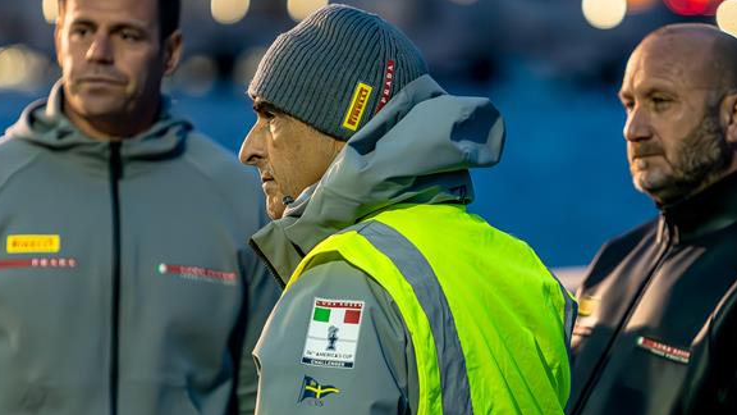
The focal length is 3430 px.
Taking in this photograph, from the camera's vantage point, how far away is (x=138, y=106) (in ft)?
27.7

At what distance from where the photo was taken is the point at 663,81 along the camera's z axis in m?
8.07

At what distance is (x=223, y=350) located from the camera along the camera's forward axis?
8241 millimetres

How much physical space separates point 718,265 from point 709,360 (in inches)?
13.8

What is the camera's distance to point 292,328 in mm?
5194

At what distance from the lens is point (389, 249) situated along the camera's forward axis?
523 centimetres

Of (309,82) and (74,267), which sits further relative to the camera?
(74,267)

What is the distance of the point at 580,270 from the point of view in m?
10.7

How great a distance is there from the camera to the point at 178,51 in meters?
8.82

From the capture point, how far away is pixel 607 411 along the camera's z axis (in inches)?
303

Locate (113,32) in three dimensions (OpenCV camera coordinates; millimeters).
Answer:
(-628, -430, 8459)

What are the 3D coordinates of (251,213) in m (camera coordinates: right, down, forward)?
(-0.29, 0.01, 8.53)

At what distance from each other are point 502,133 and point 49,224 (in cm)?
263

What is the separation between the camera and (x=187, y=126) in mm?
8696

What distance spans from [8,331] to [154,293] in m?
0.38

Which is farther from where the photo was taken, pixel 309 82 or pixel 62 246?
pixel 62 246

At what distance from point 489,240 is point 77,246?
108 inches

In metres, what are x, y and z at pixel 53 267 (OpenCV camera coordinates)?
(-0.74, 0.14, 8.10)

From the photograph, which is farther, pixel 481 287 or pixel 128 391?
pixel 128 391

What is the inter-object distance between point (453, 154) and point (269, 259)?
1.56 feet

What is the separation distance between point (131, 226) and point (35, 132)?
356mm
